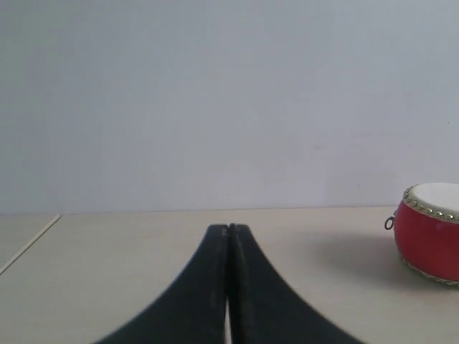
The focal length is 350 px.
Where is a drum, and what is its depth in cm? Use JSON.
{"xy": [430, 229], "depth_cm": 44.5}
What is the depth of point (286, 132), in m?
0.639
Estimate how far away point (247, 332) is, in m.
0.062
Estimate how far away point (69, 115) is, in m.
0.630
